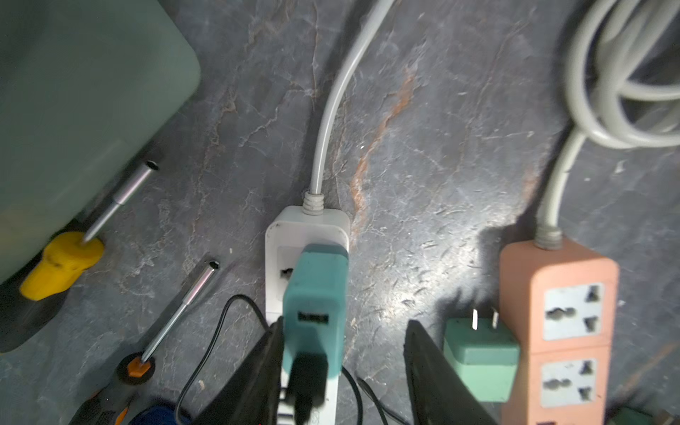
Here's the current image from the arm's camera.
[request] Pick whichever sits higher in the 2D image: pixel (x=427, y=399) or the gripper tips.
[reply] the gripper tips
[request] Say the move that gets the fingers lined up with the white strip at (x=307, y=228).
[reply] left by 20 mm / up by 18 mm
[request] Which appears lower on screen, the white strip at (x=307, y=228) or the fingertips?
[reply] the fingertips
